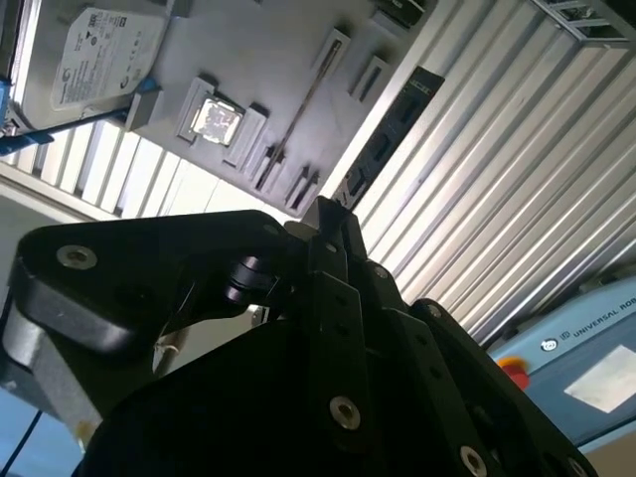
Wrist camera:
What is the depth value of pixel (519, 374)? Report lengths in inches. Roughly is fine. 16 in.
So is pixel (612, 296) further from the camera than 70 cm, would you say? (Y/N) N.
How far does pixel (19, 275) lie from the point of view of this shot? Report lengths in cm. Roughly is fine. 7 cm.
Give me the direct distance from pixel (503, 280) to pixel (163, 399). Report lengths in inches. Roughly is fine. 16 in.
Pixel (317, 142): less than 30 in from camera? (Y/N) Y.
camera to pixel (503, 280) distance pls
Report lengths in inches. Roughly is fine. 16 in.
